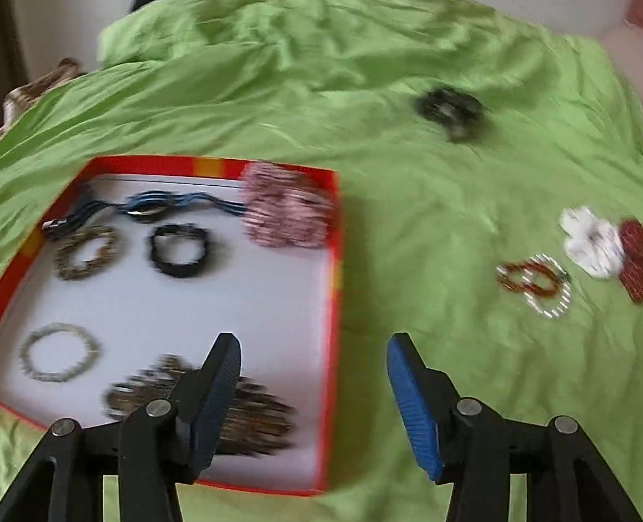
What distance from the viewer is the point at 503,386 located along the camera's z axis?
20.2cm

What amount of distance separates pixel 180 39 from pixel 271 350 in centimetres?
57.5

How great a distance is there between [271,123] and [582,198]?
44.5cm

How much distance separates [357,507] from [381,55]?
1.837ft

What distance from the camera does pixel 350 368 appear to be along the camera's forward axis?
21.0 centimetres

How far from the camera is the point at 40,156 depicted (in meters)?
0.354

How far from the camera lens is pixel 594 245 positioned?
0.917 ft

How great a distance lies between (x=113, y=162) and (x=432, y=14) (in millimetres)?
535

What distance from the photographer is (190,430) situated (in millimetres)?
73

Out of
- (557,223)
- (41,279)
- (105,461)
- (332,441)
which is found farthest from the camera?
(557,223)

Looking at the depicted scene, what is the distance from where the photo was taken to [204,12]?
18.23 inches

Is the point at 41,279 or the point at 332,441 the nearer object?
the point at 332,441

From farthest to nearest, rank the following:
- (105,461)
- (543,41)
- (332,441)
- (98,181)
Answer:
(543,41) > (98,181) > (332,441) > (105,461)

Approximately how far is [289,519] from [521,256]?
0.969 ft

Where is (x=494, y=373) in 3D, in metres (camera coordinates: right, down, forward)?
(0.122, 0.080, 0.210)

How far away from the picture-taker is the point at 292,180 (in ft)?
0.947

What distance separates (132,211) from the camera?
0.272m

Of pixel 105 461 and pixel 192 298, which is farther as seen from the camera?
pixel 192 298

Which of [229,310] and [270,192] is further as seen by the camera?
[270,192]

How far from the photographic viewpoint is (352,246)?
0.282m

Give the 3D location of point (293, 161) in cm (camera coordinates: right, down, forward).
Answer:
(-3.0, -10.8, 35.9)

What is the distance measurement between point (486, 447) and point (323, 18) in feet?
1.947

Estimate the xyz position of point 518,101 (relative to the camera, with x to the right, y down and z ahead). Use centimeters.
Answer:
(34.5, -27.5, 47.5)
